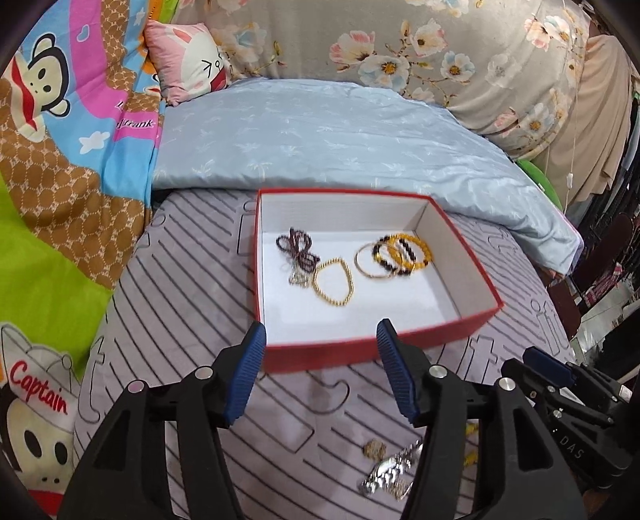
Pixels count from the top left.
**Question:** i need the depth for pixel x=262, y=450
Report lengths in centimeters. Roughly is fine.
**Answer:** Its depth is about 15 cm.

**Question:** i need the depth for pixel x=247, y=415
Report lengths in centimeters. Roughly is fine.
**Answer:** Its depth is about 17 cm.

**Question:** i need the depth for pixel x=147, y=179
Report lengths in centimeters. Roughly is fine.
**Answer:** Its depth is about 31 cm.

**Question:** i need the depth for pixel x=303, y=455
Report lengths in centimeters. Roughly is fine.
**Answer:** Its depth is about 15 cm.

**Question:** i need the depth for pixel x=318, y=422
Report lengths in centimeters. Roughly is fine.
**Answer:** Its depth is about 17 cm.

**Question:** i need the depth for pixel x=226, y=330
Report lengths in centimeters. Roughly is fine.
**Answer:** Its depth is about 21 cm.

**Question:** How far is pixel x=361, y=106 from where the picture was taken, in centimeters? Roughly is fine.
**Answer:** Its depth is about 74 cm.

